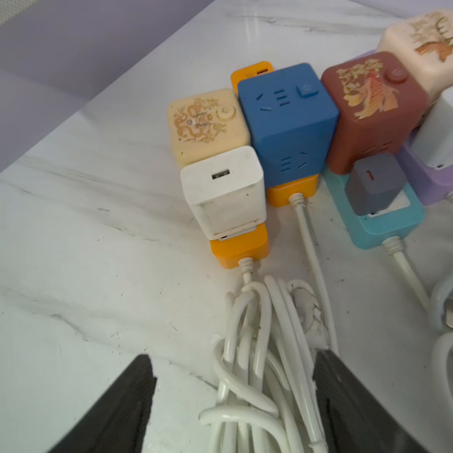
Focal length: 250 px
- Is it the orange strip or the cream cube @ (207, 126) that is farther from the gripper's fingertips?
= cream cube
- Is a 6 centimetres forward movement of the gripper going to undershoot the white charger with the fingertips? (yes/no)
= Yes.
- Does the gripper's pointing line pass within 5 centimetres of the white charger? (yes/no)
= Yes.
